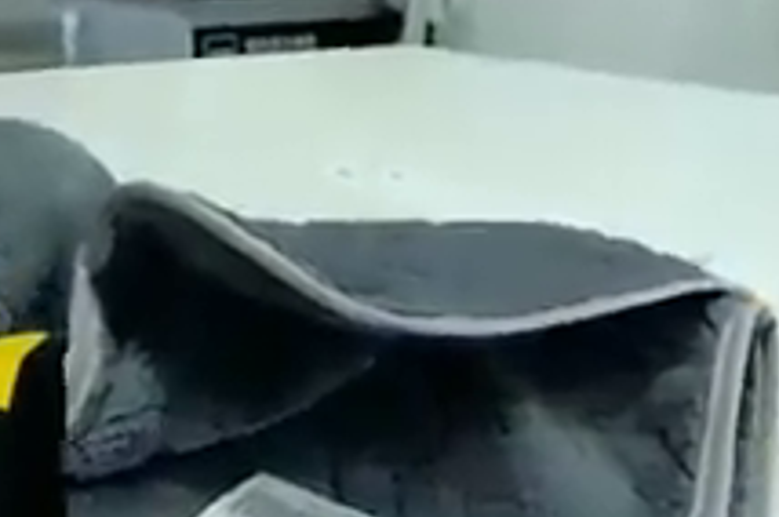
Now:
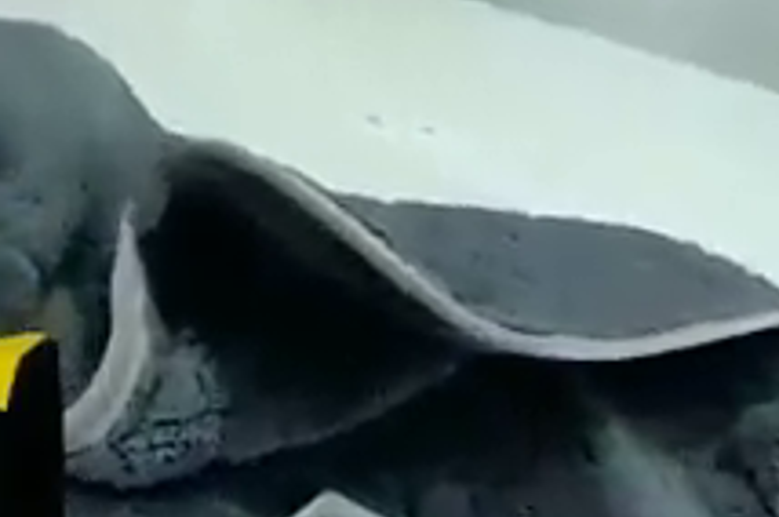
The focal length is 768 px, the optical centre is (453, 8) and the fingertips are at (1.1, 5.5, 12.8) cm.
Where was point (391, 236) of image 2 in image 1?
[288, 247]
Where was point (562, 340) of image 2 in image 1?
[449, 320]
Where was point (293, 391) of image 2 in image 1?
[227, 390]
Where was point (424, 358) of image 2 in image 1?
[341, 353]
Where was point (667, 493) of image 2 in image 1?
[581, 457]
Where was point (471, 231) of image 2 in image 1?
[370, 239]
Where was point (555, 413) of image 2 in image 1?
[468, 393]
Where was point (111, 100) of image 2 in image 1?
[75, 169]
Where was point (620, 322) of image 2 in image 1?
[513, 302]
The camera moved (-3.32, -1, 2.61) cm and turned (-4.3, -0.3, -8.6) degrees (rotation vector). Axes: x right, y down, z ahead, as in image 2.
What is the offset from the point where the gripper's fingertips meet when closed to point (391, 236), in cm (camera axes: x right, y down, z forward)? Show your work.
In image 1: (288, 247)
Lens distortion: small
Without the rotation = (288, 247) rotated by (4.3, 0.3, 8.6) degrees = (266, 159)
Disparity in x = 266 - 391 = -125 px
Pixels from centre = 266 - 453 = -187 px
Depth = (focal length * move right - pixels from centre * move ahead) / disparity = (768 * (-3.32) - (-187) * 2.61) / (-125) = (-2549.76 - (-488.07)) / (-125) = -2061.69 / (-125) = 16.5 cm
Right of the camera: about -1.4 cm
Down from the camera: about 5.1 cm
Offset = (right, down, depth) - fingertips = (-1.4, 5.1, 16.5) - (1.1, 5.5, 12.8) = (-2.5, -0.4, 3.7) cm
Would the fingertips close on that exact spot? no
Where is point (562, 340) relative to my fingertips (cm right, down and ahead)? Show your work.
In image 1: (449, 320)
Lens distortion: too large to triangulate
Depth by eye: about 14.4 cm
Right of the camera: about 2.2 cm
Down from the camera: about 6.7 cm
Offset = (right, down, depth) - fingertips = (2.2, 6.7, 14.4) - (1.1, 5.5, 12.8) = (1.1, 1.2, 1.6) cm
Would the fingertips close on that exact spot? no
